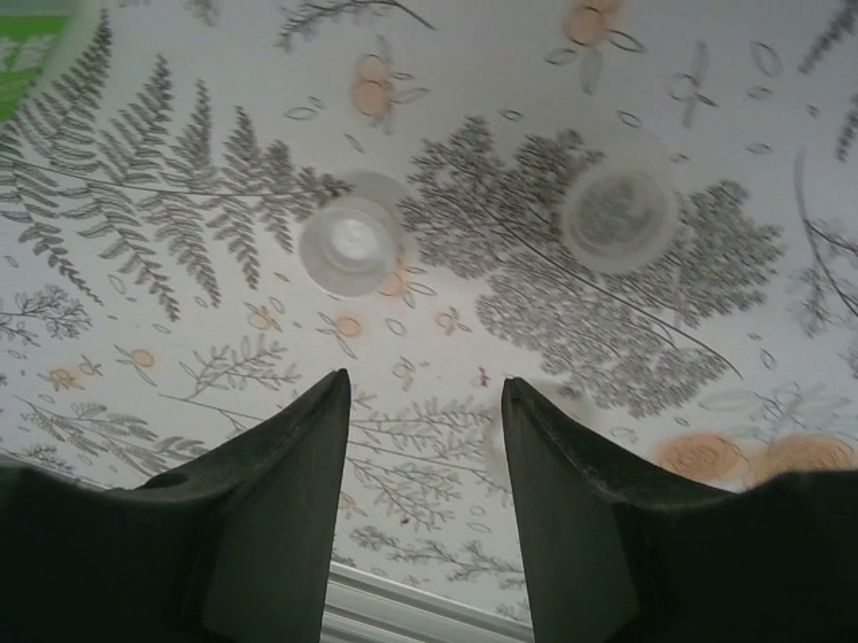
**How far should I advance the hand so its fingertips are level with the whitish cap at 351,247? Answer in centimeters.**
Roughly 5.1 cm ahead of the tips.

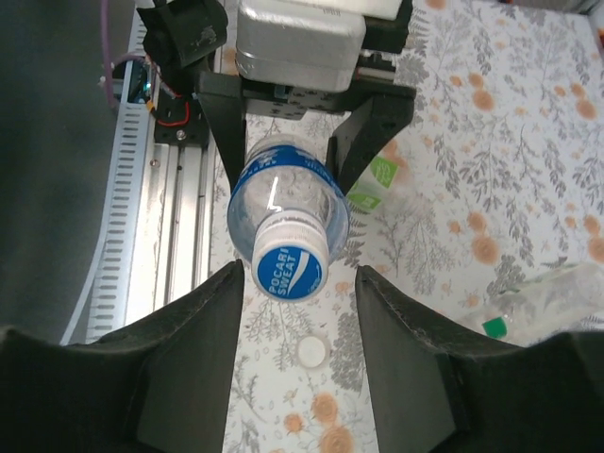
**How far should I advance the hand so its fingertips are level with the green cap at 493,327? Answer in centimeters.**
Roughly 11.3 cm ahead of the tips.

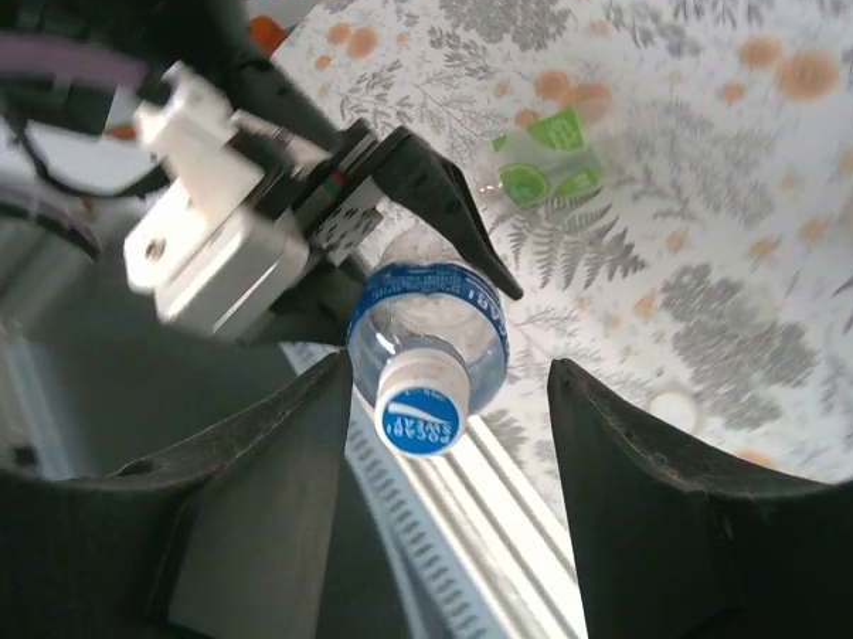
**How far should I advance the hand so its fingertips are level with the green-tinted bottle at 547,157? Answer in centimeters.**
Roughly 29.2 cm ahead of the tips.

